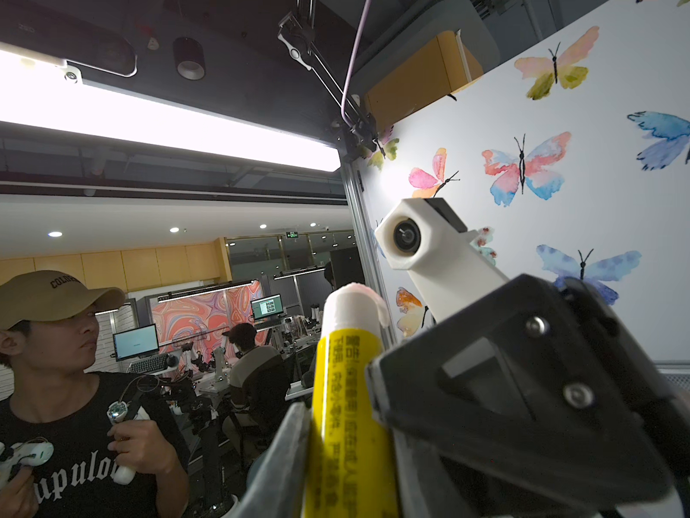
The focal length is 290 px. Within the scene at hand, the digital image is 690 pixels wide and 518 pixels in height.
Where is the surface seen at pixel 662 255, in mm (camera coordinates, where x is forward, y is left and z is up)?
(448, -489, 4)

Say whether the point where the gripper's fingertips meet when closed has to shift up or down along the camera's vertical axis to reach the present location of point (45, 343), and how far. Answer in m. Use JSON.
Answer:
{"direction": "down", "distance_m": 0.100}

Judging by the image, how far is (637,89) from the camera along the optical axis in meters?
0.451

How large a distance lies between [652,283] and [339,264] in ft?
2.179

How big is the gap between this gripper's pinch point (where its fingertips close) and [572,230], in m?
0.592

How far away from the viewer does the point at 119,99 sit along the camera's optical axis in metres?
0.406

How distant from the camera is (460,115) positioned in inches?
24.13

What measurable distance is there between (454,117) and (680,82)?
0.325 m

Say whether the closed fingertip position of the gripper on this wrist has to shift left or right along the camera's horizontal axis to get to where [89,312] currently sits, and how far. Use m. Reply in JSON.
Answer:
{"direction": "left", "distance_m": 0.534}

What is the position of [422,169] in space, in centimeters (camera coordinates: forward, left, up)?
(66.9, -18.0, 19.2)

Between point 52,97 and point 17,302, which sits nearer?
point 52,97

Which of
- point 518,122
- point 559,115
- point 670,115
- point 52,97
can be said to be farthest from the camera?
point 518,122

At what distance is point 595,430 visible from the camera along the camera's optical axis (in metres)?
0.069

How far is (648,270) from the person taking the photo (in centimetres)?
46.0

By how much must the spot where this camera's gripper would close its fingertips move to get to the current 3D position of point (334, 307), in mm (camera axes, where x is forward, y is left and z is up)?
(2, 4, 35)

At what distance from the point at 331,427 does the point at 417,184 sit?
0.663 m

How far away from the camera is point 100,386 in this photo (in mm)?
641

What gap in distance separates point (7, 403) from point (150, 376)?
236mm

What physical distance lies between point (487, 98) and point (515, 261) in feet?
1.015

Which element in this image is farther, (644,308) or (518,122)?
(518,122)

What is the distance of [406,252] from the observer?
0.145 m

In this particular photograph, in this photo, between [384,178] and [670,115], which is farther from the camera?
[384,178]

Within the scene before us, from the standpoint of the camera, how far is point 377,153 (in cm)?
73.0

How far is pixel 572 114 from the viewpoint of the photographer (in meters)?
0.503

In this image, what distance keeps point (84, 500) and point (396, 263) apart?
0.795 metres

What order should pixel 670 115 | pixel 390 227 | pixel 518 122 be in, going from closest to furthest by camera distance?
pixel 390 227 < pixel 670 115 < pixel 518 122

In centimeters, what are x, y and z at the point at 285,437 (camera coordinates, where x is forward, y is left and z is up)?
(6.5, 1.3, -3.8)
